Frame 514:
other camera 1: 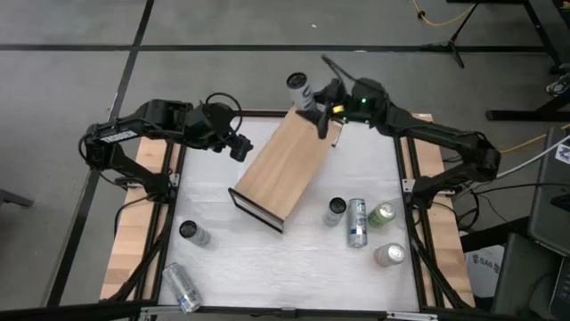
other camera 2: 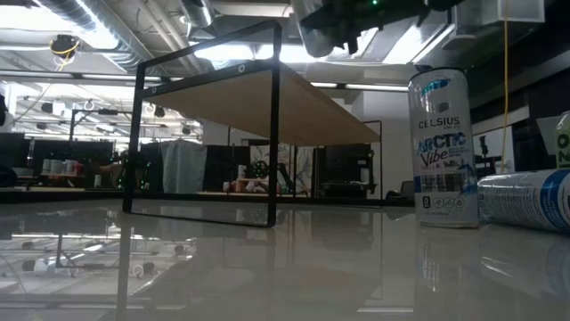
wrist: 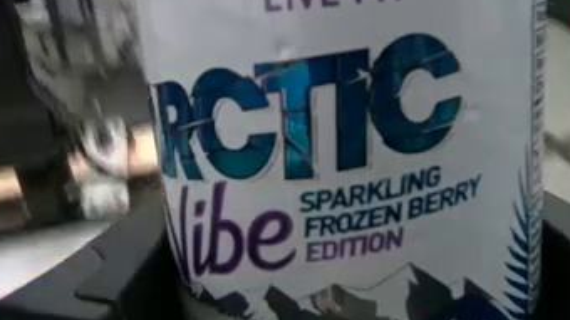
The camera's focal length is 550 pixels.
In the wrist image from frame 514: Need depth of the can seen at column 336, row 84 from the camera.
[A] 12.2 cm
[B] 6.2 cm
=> B
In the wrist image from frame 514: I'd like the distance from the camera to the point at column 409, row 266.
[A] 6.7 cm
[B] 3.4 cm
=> A
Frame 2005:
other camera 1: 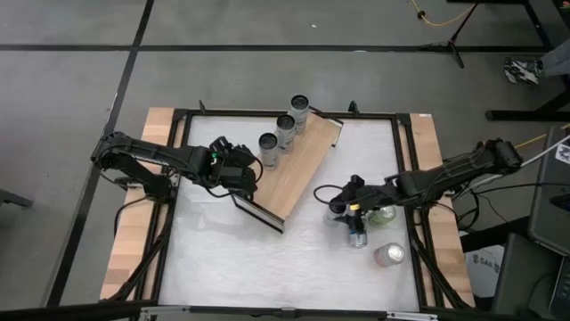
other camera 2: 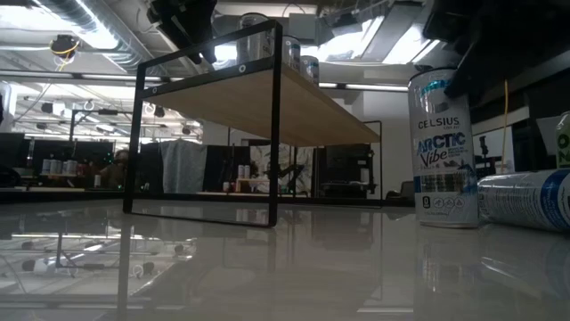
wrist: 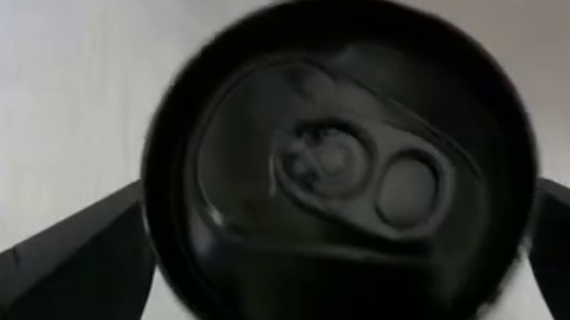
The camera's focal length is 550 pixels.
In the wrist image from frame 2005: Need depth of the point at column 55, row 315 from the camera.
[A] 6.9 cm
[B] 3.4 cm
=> A
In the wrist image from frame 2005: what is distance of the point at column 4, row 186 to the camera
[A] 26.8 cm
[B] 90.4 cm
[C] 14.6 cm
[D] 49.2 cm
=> A
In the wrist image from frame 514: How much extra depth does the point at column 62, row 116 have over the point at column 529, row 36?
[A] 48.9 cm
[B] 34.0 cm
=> A
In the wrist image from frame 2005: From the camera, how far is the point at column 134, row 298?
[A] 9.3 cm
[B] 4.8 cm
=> A
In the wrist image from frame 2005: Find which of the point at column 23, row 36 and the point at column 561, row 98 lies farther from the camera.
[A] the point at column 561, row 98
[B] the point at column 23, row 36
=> B
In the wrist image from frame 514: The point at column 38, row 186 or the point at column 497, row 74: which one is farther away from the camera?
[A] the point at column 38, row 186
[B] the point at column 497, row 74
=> A
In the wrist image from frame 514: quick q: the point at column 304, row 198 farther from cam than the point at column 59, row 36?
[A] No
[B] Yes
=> A
